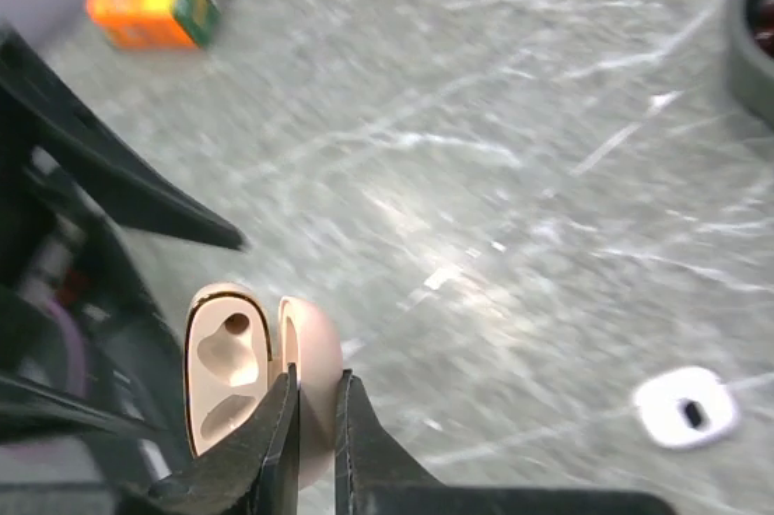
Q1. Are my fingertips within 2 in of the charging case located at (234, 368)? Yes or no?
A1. yes

